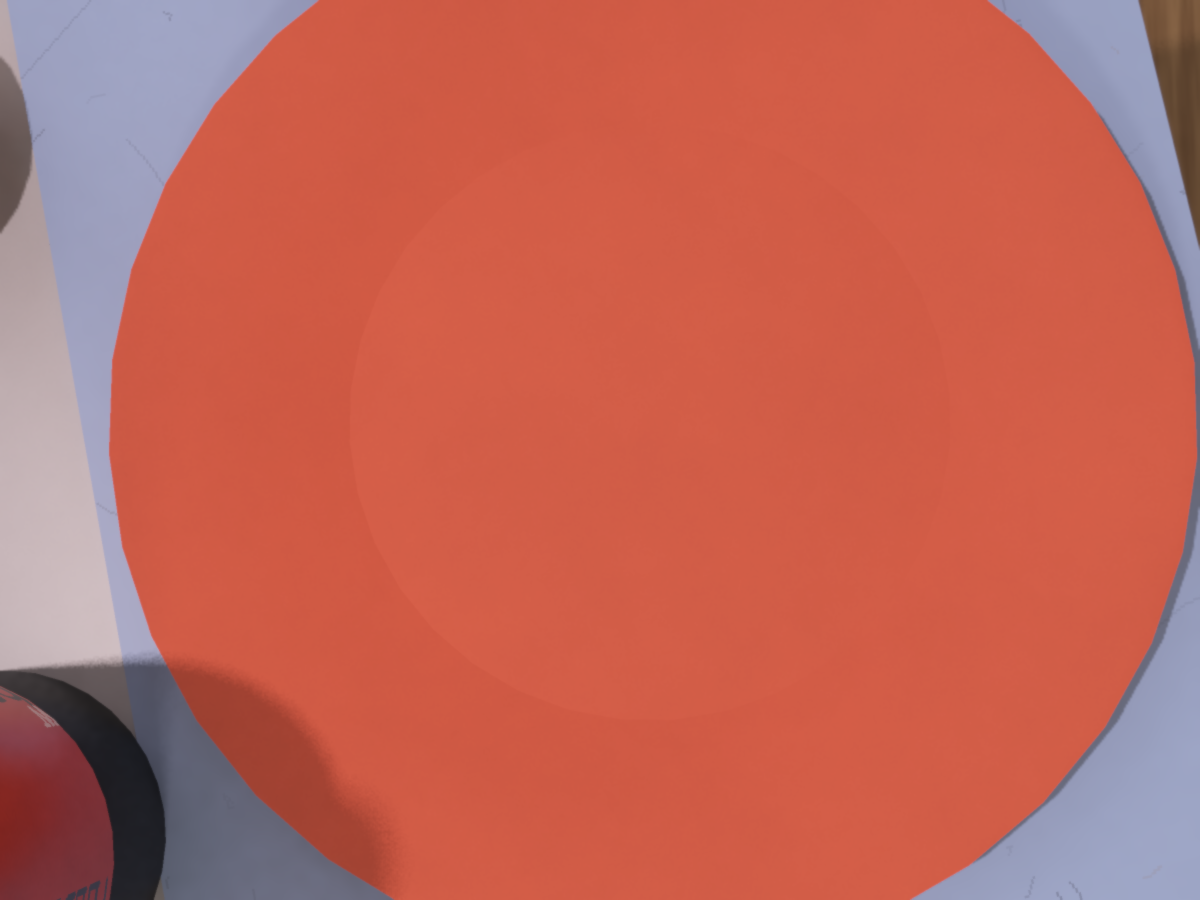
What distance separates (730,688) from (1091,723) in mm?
78

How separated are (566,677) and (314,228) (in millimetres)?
117

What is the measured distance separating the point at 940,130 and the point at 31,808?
240 mm

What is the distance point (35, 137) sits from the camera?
1.380 feet

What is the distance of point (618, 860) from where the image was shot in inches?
15.21

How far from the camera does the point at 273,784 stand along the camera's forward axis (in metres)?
0.38

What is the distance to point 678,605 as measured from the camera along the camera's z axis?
1.318 ft

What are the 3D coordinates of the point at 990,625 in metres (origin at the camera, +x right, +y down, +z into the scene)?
(0.086, 0.039, 0.393)

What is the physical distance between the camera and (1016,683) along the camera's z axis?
1.271ft

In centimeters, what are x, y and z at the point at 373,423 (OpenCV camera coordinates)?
(-5.2, -0.6, 40.8)

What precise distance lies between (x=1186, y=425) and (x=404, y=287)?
0.18m

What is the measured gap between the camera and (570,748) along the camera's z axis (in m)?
0.40

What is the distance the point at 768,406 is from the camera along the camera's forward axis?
0.41 meters

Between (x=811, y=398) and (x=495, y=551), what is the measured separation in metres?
0.08

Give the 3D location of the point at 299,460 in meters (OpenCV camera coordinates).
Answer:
(-0.068, 0.002, 0.403)

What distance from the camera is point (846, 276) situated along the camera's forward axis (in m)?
0.41

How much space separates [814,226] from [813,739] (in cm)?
11.6

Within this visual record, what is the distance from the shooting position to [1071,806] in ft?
1.31
